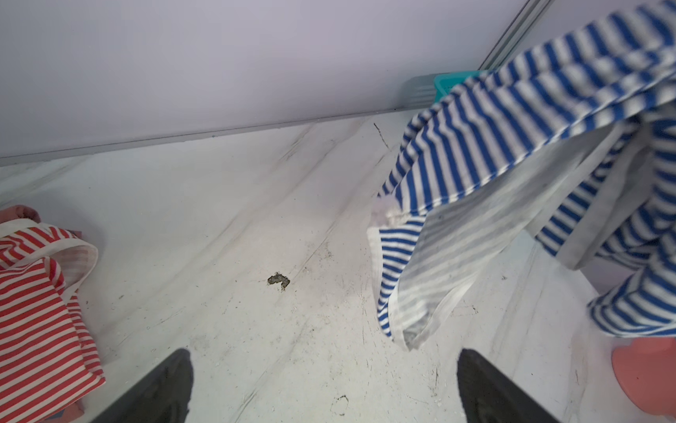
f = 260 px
Of point (x=338, y=251) and point (x=290, y=96), the one in front from the camera's view is point (x=338, y=251).
The distance between the camera and point (x=82, y=356) comes out to 0.250 m.
Of point (x=517, y=106) and point (x=341, y=59), the camera is farther from point (x=341, y=59).
From where the picture was taken, point (x=467, y=324) is about 0.433 m away.
